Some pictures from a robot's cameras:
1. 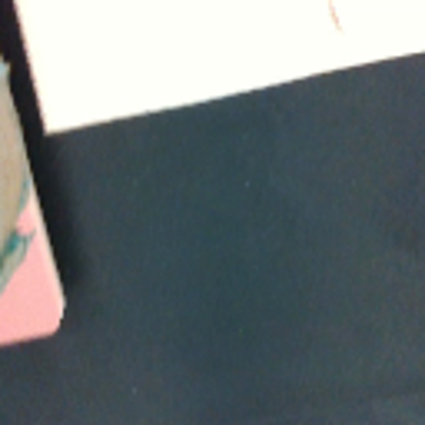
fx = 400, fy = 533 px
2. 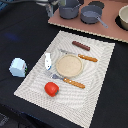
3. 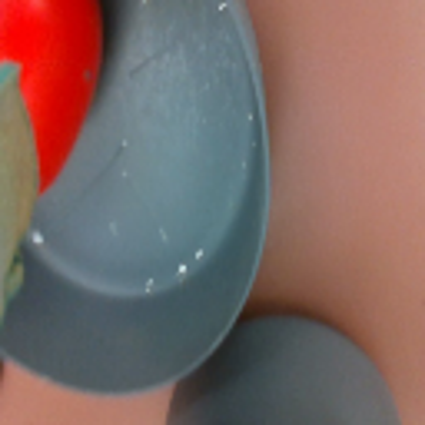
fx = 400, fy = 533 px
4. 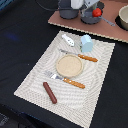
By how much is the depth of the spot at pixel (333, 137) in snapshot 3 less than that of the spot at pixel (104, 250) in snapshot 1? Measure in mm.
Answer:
98 mm.
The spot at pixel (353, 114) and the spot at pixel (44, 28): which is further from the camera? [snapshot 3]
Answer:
The spot at pixel (353, 114).
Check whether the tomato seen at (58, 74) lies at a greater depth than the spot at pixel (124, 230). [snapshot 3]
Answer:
No.
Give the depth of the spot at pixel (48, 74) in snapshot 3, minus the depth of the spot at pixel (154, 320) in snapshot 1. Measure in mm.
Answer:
-144 mm.
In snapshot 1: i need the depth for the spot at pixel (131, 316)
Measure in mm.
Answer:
303 mm.
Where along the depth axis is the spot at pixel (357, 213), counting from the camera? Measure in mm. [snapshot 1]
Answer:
283 mm.
